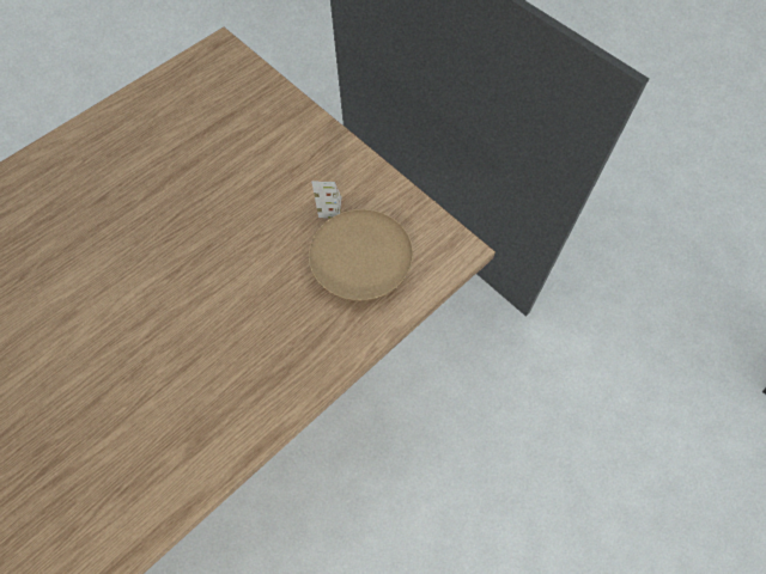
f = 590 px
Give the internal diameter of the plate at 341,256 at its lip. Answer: 19.8 centimetres
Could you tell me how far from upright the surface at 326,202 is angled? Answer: 0°
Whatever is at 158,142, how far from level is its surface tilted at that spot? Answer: 0°
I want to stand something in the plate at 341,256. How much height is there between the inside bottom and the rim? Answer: 2.2 centimetres
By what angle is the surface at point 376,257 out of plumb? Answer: 90°
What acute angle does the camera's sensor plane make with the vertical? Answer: 63°
